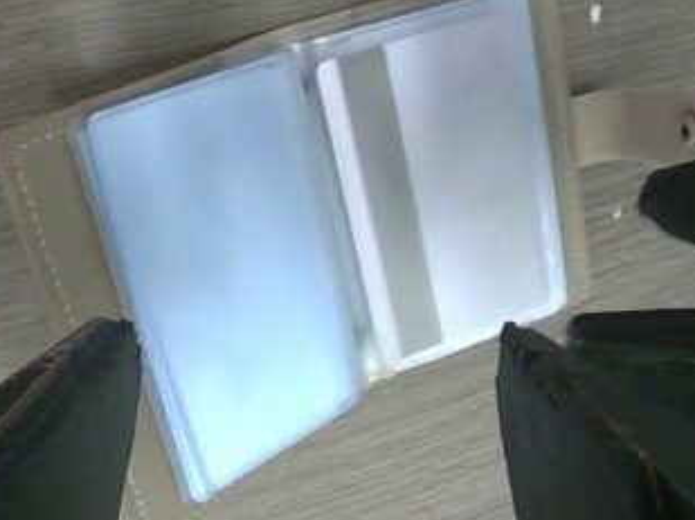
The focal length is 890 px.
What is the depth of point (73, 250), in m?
0.215
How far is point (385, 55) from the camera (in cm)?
22.2
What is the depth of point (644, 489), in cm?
8.2
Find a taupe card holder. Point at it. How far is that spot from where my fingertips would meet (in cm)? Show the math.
Where the fingertips would meet: at (315, 345), depth ~ 14.9 cm
Taupe card holder: at (320, 208), depth ~ 22.4 cm
Ahead = object depth - fingertip depth = 22.4 - 14.9 = 7.5 cm
Right of the fingertips ~ 0.0 cm
Down from the fingertips ~ -2.5 cm
Straight-line distance = sqrt(ahead**2 + right**2 + down**2) = sqrt(7.5**2 + 0.0**2 + (-2.5)**2) = 7.9 cm
